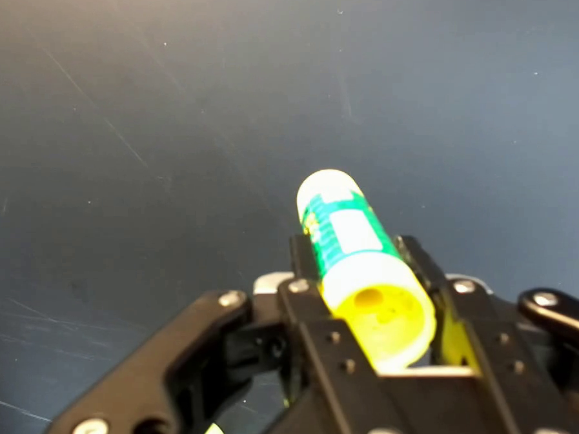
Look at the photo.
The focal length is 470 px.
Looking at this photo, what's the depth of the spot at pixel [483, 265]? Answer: ~37.5 cm
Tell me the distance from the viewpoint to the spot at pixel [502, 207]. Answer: ~36.2 cm
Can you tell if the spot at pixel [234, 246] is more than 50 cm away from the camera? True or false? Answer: false
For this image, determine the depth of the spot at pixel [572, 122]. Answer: ~34.4 cm
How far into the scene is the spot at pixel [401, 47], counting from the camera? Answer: ~32.6 cm
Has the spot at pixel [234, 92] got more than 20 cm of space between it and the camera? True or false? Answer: true
